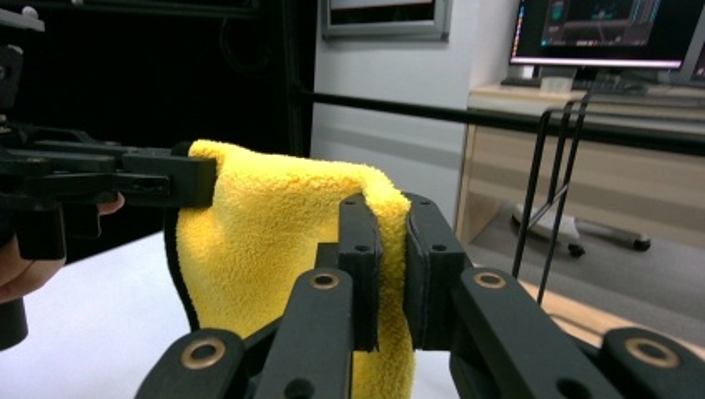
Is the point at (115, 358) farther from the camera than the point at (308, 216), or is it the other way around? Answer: point at (115, 358)
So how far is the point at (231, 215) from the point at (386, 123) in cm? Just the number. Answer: 155.8
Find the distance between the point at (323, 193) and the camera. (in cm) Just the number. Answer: 13.3
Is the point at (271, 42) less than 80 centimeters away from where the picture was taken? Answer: no
